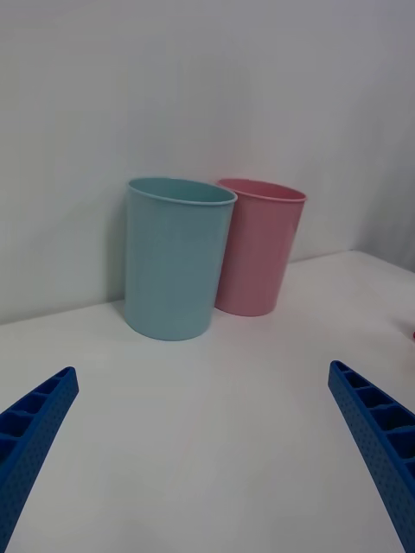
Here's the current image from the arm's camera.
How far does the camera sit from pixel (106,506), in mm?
Approximately 292 millimetres

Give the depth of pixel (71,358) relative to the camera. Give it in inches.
Approximately 18.1 inches

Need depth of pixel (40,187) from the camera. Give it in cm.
Approximately 47.2 centimetres

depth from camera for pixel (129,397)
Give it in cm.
Approximately 40.9 centimetres

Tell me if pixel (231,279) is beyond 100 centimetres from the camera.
No

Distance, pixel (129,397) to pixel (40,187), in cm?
Approximately 31.1 centimetres

